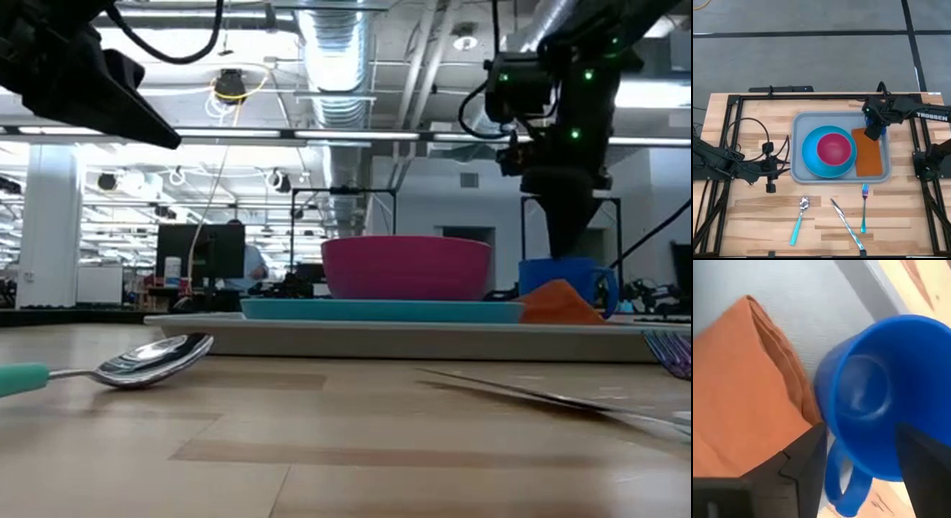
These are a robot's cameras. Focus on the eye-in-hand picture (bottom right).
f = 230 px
- the blue cup seen at column 910, row 382 offset from gripper (L/R) (cm; use signs: + is right): +4.3
- depth reading for the blue cup seen at column 910, row 382 (cm): 17.4
